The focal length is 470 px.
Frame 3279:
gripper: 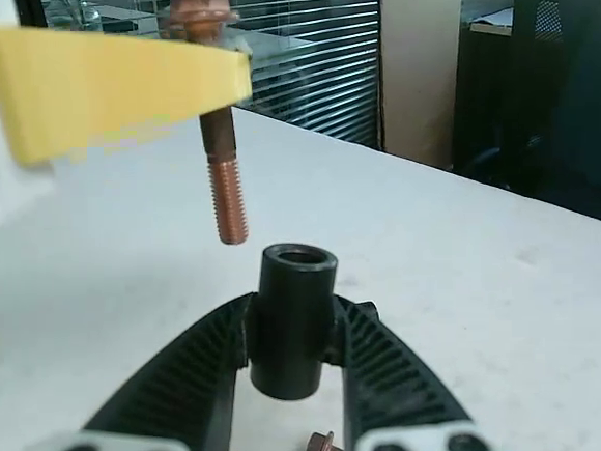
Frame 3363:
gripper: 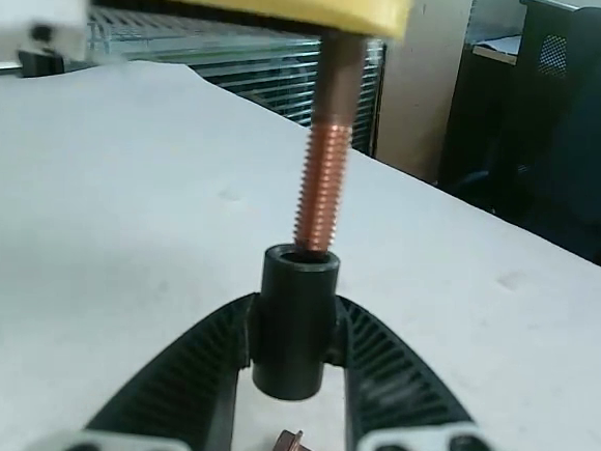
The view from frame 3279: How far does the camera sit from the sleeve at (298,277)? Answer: 11.7 centimeters
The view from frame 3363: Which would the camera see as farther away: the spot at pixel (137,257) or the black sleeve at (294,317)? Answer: the spot at pixel (137,257)
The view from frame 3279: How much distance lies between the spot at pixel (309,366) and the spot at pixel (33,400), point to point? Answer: 19.9 centimeters
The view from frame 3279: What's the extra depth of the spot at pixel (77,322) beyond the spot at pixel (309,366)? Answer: 17.5 centimeters
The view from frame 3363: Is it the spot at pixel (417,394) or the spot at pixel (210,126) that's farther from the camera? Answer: the spot at pixel (210,126)
